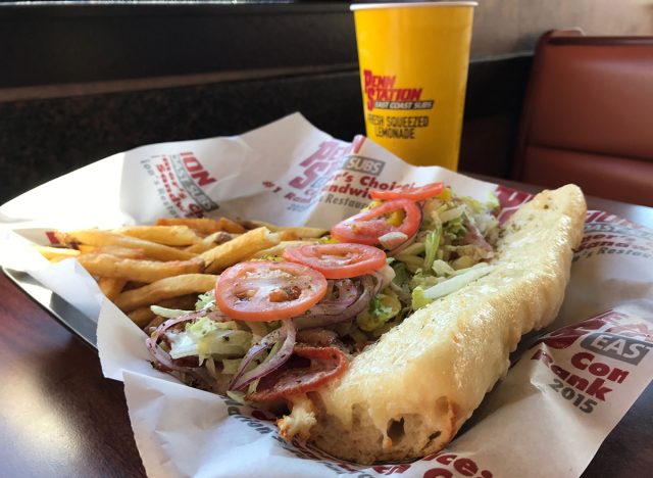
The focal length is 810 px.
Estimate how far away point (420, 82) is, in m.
0.585
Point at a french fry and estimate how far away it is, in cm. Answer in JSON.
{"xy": [123, 242], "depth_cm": 48.9}
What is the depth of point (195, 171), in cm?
60.7
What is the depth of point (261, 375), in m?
0.381
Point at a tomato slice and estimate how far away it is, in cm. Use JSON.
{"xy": [268, 290], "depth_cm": 41.3}
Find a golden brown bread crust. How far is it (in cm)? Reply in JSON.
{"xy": [447, 347], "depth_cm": 34.7}
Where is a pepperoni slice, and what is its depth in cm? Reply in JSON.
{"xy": [302, 374], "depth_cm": 38.1}
